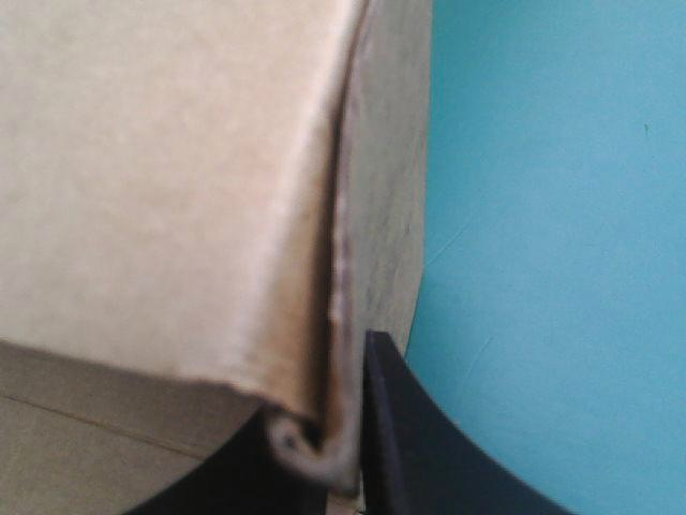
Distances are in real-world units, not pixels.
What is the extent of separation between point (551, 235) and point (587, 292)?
29 millimetres

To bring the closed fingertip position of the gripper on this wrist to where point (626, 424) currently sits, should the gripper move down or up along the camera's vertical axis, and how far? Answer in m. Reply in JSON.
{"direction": "down", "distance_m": 0.039}

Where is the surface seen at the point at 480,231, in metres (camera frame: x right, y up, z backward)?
(0.064, 0.001, -0.243)

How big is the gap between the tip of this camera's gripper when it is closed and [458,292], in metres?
0.123

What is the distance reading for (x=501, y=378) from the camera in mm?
216

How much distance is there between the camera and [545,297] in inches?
8.84

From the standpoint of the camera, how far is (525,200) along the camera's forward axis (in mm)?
244

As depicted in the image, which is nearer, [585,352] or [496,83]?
[585,352]

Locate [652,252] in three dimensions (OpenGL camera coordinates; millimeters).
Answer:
(128, -8, -221)

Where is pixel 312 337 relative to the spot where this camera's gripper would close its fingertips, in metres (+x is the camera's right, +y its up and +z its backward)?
(-0.006, 0.016, 0.042)

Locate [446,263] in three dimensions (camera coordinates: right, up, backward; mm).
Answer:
(48, -14, -241)

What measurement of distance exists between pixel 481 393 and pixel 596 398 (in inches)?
1.67

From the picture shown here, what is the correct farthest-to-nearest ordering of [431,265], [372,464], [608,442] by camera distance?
[431,265] → [608,442] → [372,464]

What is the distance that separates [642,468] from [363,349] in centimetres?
14.8

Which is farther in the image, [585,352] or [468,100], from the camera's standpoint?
[468,100]

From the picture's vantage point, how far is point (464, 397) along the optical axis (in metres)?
0.216

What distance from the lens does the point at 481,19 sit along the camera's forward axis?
0.291 metres

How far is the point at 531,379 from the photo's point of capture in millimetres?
214

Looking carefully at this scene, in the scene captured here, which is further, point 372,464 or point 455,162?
point 455,162

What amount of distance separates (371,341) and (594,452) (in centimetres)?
13.6

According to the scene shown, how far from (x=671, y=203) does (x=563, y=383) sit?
0.296ft

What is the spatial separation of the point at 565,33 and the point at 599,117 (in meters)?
0.054

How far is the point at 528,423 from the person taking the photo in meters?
0.207

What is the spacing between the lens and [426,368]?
22.4cm

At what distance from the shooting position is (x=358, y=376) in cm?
9.7

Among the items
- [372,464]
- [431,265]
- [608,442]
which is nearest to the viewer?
[372,464]

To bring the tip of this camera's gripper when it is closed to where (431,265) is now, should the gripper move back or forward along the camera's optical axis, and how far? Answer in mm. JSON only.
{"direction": "forward", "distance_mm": 119}
